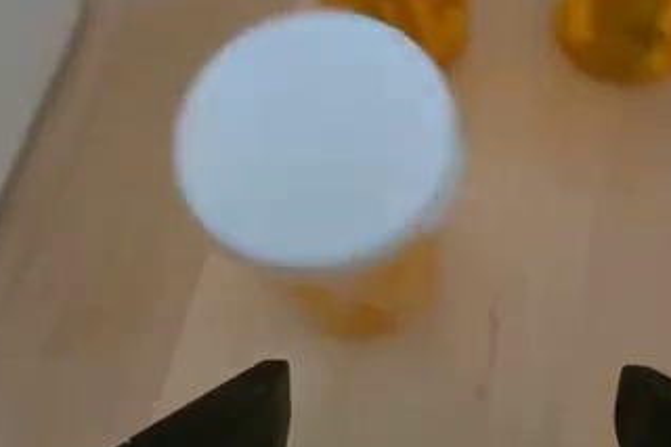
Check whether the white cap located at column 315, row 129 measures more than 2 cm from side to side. yes
